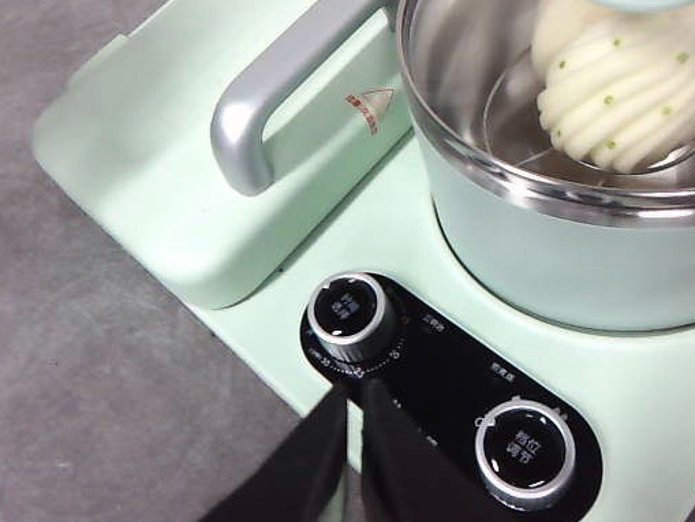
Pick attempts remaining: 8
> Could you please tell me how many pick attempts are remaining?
8 pick attempts
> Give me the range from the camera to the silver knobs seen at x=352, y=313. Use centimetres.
24.7
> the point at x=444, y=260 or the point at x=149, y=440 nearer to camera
point at x=444, y=260
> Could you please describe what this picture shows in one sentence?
A pale green kitchen appliance with a silver handle, two round knobs and a pot holding a swirled white bun sits on a grey surface, with dark gripper fingers at the bottom edge.
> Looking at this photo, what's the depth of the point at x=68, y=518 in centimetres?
31.8
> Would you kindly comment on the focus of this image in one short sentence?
The appliance is fairly clear, but the dark fingers in the foreground are blurry.
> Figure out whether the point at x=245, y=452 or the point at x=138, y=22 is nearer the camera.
point at x=245, y=452
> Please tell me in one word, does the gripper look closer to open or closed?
Closed
